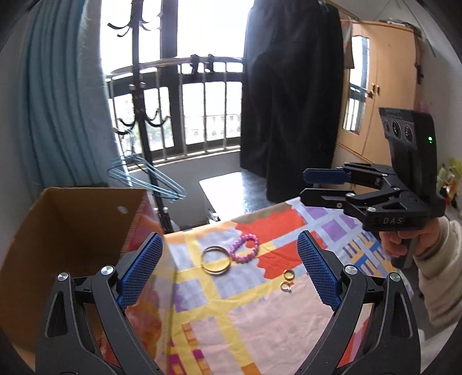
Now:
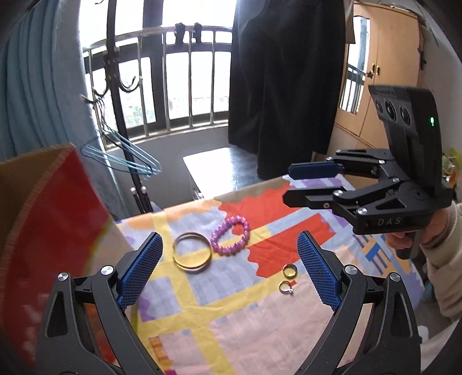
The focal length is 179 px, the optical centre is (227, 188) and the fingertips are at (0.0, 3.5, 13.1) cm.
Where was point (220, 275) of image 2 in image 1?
[237, 277]
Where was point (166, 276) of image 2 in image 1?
[196, 278]
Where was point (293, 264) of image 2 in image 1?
[291, 269]
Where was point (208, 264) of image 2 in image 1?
[228, 269]
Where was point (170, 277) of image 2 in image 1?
[199, 278]
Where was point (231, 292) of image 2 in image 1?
[245, 289]
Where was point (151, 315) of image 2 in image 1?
[184, 307]
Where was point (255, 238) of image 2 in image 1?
[263, 250]
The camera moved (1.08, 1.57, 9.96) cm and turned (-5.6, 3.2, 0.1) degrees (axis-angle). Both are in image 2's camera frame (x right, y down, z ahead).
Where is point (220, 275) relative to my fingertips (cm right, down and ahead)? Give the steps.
Same point in image 1: (237, 277)
Lens distortion: too large to triangulate
Depth ≈ 24.3 cm
Right of the camera ≈ -1.0 cm
Down from the camera ≈ 12.9 cm
From the fingertips = (right, down, depth) - fingertips = (-1.0, 12.9, 24.3) - (0.0, 3.5, 13.1) = (-1.0, 9.4, 11.2) cm
Between the fingers? no
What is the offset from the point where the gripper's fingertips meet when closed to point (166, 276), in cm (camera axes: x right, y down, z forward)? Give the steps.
Same point in image 1: (196, 278)
Lens distortion: too large to triangulate
Depth ≈ 23.3 cm
Right of the camera ≈ -9.2 cm
Down from the camera ≈ 13.2 cm
From the fingertips = (right, down, depth) - fingertips = (-9.2, 13.2, 23.3) - (0.0, 3.5, 13.1) = (-9.2, 9.7, 10.2) cm
Between the fingers? no
